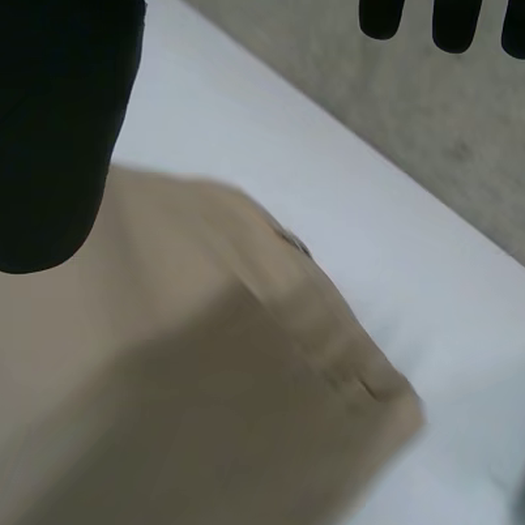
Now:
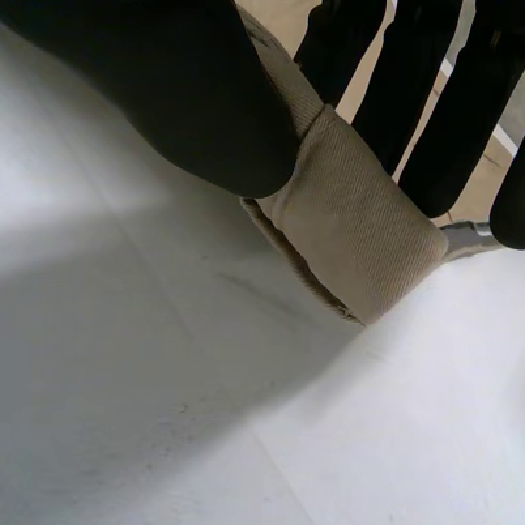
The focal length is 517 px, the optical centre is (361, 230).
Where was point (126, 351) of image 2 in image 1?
[82, 468]
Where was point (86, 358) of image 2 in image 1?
[57, 479]
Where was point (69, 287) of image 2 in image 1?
[38, 437]
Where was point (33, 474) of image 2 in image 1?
out of view
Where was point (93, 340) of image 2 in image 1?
[59, 466]
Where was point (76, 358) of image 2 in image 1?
[50, 481]
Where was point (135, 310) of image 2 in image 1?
[84, 438]
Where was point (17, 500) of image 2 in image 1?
out of view
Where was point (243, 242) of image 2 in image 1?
[157, 366]
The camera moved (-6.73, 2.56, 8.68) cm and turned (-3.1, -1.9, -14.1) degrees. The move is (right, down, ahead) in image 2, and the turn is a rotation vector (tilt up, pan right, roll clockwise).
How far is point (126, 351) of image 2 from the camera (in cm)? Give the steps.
Match in image 1: (82, 468)
Lens distortion: small
Without the rotation = (82, 468) rotated by (3.1, 1.9, 14.1) degrees = (65, 362)
Shift in x = 65 - 126 = -61 px
Pixels from centre = 65 - 361 = -296 px
Depth = (focal length * move right - pixels from centre * move ahead) / shift = (517 * (-6.73) - (-296) * 8.68) / (-61) = (-3479.41 - (-2569.28)) / (-61) = -910.13 / (-61) = 14.9 cm
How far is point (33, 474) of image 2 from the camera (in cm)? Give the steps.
Match in image 1: out of view, so can't triangulate
Depth ≈ 11.4 cm
